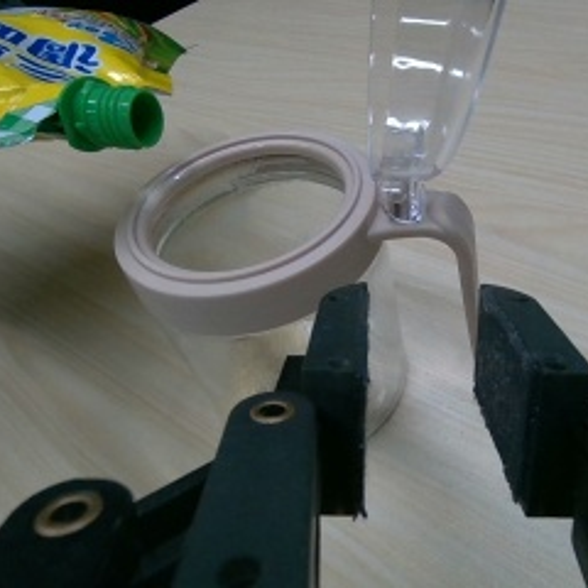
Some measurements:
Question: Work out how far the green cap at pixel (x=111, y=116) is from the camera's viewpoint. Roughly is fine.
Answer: 149 millimetres.

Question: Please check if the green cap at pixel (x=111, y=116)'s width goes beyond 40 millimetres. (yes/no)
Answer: No.

